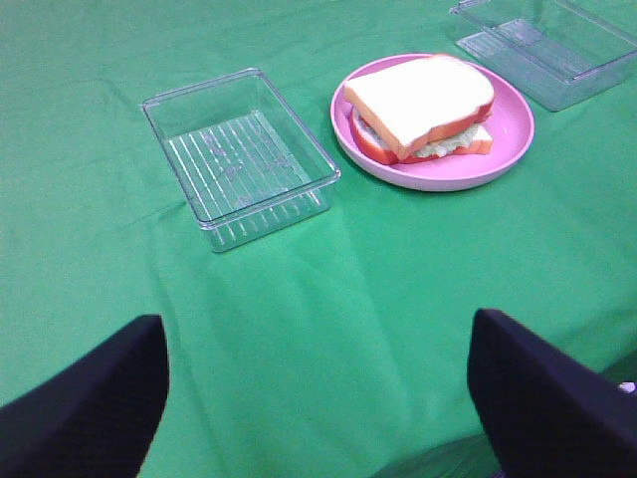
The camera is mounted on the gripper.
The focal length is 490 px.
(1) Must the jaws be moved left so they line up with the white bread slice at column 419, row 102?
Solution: No
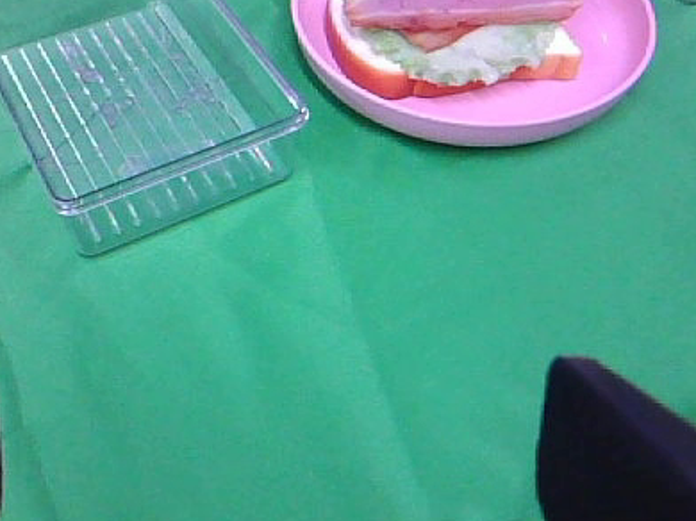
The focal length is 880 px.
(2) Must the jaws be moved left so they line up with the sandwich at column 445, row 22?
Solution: No
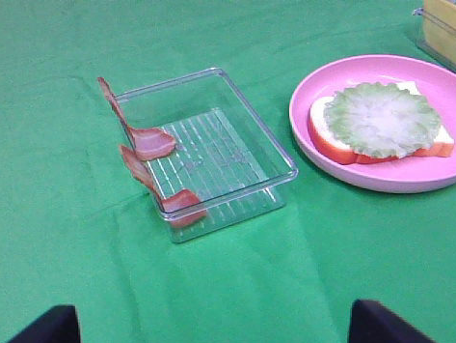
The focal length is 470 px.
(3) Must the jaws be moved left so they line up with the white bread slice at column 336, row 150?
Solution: No
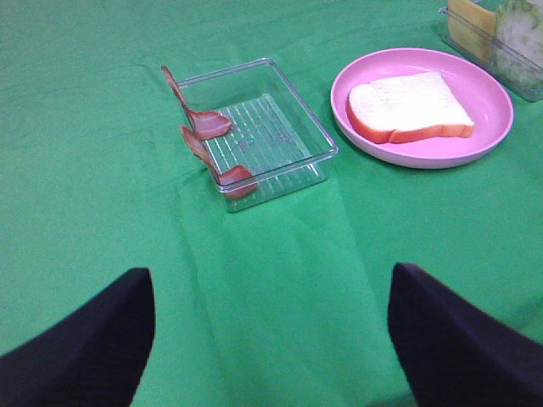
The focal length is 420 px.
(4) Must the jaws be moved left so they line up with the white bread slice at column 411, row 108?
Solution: No
